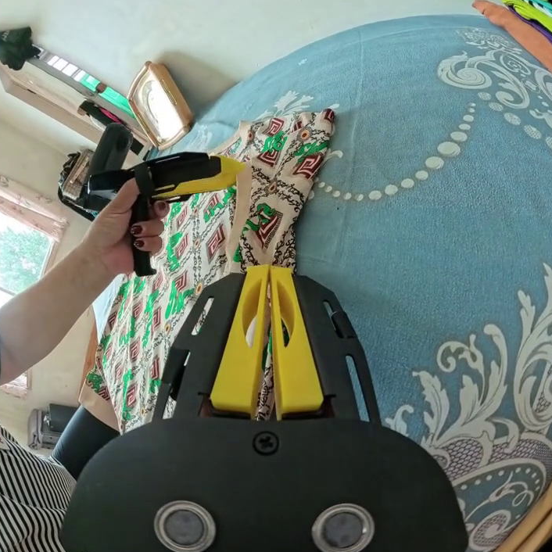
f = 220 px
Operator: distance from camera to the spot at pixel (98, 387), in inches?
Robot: 14.9 inches
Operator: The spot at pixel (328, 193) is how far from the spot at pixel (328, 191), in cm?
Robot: 0.3 centimeters
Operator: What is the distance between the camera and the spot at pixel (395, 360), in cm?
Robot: 11.4 centimeters
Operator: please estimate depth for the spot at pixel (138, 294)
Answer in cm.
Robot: 40.3 centimeters
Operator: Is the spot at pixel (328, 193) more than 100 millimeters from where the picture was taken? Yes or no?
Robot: Yes
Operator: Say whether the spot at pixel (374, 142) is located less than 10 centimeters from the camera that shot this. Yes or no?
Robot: No
